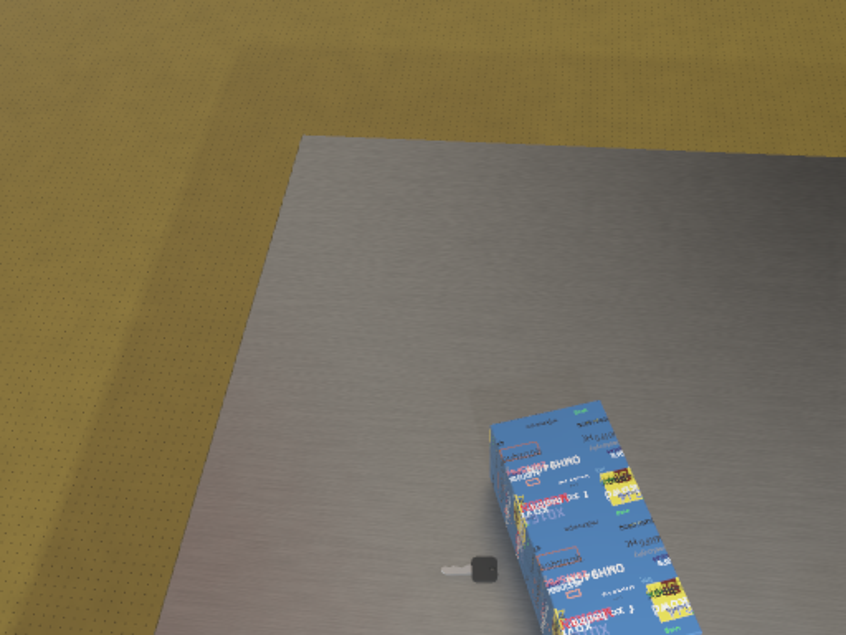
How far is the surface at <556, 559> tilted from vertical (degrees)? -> Roughly 90°
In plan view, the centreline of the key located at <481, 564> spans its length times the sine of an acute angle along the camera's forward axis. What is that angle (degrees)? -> Roughly 1°
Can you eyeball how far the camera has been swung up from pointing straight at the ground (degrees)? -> Roughly 40°
